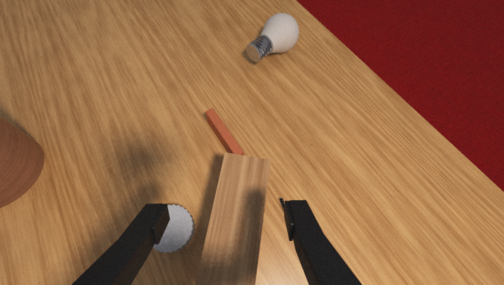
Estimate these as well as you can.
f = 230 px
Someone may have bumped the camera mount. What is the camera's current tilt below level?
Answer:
64°
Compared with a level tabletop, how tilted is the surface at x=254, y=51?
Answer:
89°
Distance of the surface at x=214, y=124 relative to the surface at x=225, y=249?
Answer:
5.1 in
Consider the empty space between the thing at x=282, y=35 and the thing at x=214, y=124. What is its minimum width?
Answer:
3.7 in
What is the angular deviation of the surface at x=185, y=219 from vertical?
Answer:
90°
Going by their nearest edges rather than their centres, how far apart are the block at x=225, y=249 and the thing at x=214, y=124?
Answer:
0.4 in
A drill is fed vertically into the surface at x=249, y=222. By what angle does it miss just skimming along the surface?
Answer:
90°
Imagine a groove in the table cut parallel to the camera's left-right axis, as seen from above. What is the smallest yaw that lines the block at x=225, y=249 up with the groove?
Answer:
81°
